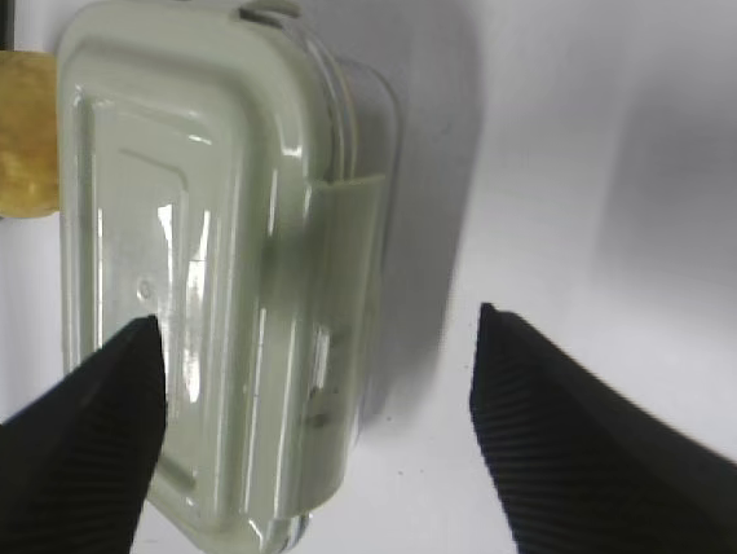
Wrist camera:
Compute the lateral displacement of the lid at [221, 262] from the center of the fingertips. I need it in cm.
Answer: 2.3 to the left
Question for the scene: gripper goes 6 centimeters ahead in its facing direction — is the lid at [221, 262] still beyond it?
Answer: No
